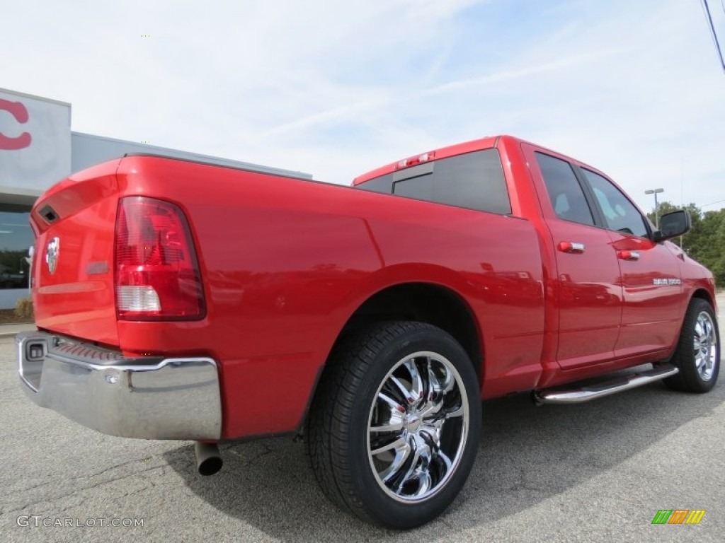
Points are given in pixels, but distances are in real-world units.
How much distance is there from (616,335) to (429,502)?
1945mm

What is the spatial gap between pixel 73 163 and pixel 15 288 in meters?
3.78

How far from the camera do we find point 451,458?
2219 mm

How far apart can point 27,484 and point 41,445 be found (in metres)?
0.65

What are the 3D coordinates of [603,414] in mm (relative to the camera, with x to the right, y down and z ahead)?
(1845, 1097, 3693)

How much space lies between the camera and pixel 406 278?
208cm

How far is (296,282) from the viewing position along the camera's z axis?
5.69ft

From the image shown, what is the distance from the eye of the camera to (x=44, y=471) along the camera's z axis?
2.63 meters

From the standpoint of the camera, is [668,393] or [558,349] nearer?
[558,349]

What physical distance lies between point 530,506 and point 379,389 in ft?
3.10

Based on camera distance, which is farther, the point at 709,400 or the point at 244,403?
the point at 709,400

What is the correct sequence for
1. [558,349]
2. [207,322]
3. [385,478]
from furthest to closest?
[558,349] → [385,478] → [207,322]

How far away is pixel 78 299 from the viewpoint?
1871 millimetres

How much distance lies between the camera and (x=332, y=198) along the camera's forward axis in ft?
6.34

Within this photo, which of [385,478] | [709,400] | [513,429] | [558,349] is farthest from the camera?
[709,400]

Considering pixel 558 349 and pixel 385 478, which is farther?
pixel 558 349

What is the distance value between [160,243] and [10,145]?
12705mm

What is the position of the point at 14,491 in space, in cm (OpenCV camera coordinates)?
(-172, 109, 239)

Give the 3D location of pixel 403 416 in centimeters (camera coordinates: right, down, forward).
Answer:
(18, 62, 208)

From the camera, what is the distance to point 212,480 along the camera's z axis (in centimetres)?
250

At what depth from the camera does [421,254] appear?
6.98 ft

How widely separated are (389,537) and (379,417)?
47 cm

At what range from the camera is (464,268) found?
2.30 m
